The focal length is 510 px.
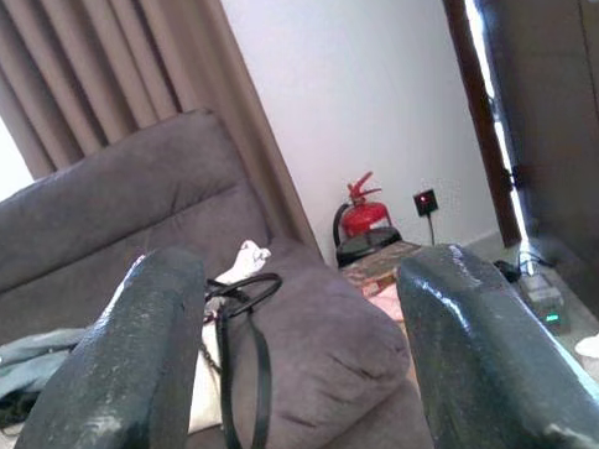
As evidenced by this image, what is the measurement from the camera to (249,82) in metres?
1.354

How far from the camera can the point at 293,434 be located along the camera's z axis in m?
0.641

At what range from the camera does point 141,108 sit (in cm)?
131.1

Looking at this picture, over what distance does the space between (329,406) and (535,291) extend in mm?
939

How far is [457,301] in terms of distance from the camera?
0.250ft

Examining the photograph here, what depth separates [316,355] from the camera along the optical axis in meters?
0.675

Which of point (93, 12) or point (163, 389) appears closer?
point (163, 389)

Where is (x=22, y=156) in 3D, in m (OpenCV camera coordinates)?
(-0.726, -0.179, 1.269)

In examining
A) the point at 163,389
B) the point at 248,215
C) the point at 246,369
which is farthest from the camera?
the point at 248,215

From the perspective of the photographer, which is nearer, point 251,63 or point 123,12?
point 123,12

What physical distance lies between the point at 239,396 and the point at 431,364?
680 mm

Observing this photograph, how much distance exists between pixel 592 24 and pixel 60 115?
1212mm

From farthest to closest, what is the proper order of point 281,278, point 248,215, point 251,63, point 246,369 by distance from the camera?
point 251,63
point 248,215
point 281,278
point 246,369

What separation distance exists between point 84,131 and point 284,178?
21.62 inches

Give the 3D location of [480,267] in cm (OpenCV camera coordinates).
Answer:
(3.0, 0.7, 8.5)

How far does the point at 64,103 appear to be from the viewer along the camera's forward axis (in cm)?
125.6

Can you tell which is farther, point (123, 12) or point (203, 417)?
point (123, 12)

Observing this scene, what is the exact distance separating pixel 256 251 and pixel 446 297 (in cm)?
98.4

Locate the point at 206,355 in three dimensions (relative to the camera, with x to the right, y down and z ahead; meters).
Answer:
(-0.147, 0.207, 0.776)

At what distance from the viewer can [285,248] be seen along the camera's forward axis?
1.102 metres

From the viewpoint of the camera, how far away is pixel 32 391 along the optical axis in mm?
784

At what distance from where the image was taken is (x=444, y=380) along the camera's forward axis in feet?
0.264

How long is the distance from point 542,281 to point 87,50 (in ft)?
4.446
